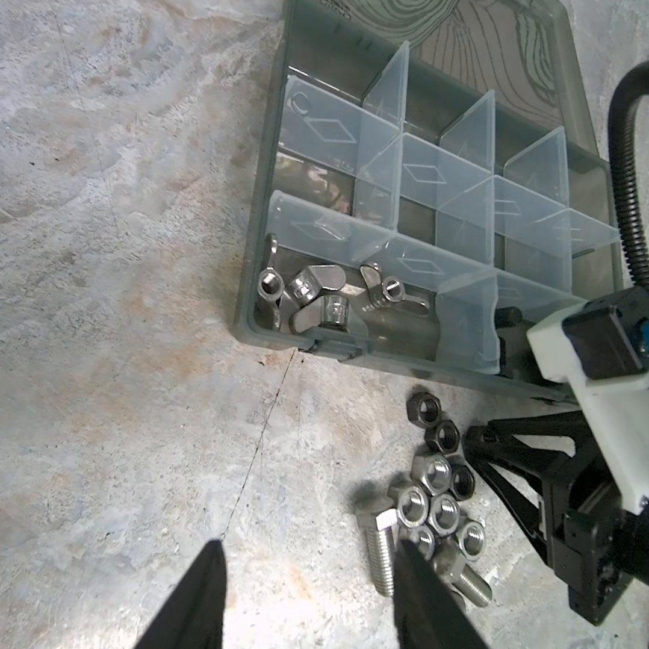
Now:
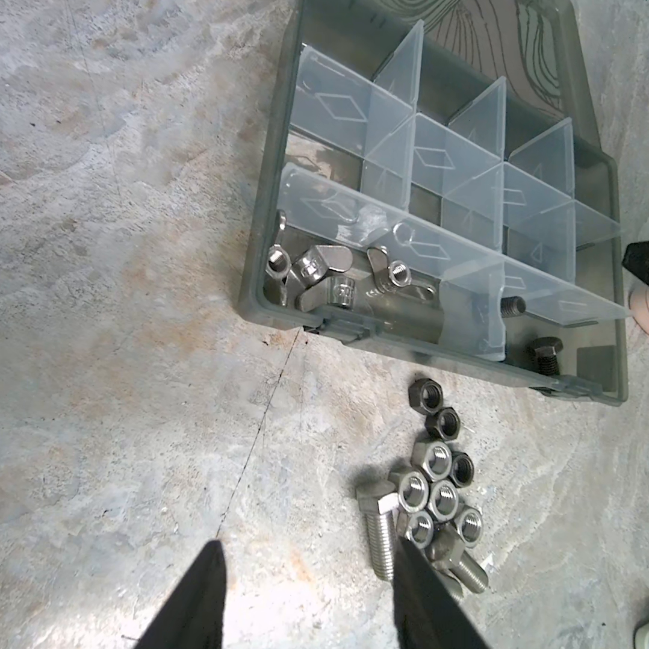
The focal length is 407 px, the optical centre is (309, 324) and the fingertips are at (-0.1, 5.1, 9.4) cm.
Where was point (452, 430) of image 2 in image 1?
[451, 442]
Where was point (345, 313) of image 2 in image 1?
[336, 334]
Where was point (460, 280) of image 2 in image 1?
[456, 292]
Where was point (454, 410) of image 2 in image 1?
[453, 423]
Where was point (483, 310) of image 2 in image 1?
[478, 323]
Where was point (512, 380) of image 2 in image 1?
[512, 390]
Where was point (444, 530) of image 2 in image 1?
[445, 544]
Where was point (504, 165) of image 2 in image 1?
[494, 178]
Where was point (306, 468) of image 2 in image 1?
[304, 485]
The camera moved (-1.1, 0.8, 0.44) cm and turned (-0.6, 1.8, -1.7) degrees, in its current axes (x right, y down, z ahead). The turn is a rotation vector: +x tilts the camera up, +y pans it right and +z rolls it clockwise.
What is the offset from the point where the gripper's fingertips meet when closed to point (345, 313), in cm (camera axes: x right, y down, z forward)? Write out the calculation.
In image 1: (336, 334)
Lens distortion: small
With the camera's turn undone = (336, 334) rotated by (0.6, -1.8, 1.7) degrees = (323, 330)
Disparity in x = 323 − 345 = -22 px
Pixels from centre = 323 − 309 = 14 px
Depth = (focal length × move right − pixels from centre × move ahead) / disparity = (407 × (-1.1) − 14 × 0.44) / (-22) = (-447.7 − 6.16) / (-22) = -453.86 / (-22) = 20.6 cm
Right of the camera = (x − centre x) × depth / focal length = (345 − 309) × 20.6 / 407 = 1.8 cm
Down from the camera = (y − centre y) × depth / focal length = (313 − 324) × 20.6 / 407 = -0.6 cm
From the fingertips = (right, down, depth) − fingertips = (1.8, -0.6, 20.6) − (-0.1, 5.1, 9.4) = (1.9, -5.7, 11.2) cm
Between the fingers? no
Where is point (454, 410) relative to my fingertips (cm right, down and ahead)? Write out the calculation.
In image 1: (453, 423)
Lens distortion: small
With the camera's turn undone = (453, 423) rotated by (0.6, -1.8, 1.7) degrees = (436, 421)
Disparity in x = 436 − 454 = -18 px
Pixels from centre = 436 − 309 = 127 px
Depth = (focal length × move right − pixels from centre × move ahead) / disparity = (407 × (-1.1) − 127 × 0.44) / (-18) = (-447.7 − 55.88) / (-18) = -503.58 / (-18) = 28.0 cm
Right of the camera ≈ 10.0 cm
Down from the camera ≈ 5.5 cm
From the fingertips = (right, down, depth) − fingertips = (10.0, 5.5, 28.0) − (-0.1, 5.1, 9.4) = (10.1, 0.4, 18.6) cm
Between the fingers? no
